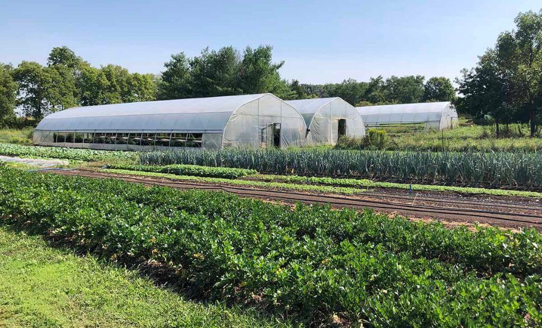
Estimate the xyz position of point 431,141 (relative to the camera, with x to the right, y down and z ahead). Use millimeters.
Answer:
(8998, -1260, 19219)

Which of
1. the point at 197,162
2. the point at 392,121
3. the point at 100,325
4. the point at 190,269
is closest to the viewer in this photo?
the point at 100,325

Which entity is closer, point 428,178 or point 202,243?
point 202,243

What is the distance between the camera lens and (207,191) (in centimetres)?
725

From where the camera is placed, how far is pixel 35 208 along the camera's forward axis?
19.1 feet

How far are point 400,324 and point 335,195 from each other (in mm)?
6558

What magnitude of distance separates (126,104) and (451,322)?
28.9 meters

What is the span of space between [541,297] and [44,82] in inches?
2107

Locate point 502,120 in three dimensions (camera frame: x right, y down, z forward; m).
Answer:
(17.62, -3.33, 26.17)

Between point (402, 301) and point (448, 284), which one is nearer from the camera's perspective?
point (402, 301)

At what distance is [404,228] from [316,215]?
1.27 metres

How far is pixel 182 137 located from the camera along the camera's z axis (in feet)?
66.6

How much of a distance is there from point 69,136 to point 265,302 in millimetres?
28594

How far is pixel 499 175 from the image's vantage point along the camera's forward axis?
384 inches

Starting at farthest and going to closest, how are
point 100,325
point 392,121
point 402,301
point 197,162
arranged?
1. point 392,121
2. point 197,162
3. point 100,325
4. point 402,301

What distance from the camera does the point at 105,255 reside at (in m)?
4.79

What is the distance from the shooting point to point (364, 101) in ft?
167

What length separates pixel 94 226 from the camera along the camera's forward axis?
485 cm

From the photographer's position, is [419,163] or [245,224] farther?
[419,163]

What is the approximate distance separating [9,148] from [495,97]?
106 feet

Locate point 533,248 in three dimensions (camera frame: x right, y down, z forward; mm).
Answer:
(2920, 940, 3820)

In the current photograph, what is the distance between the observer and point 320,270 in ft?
10.9

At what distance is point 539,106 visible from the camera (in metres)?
22.1
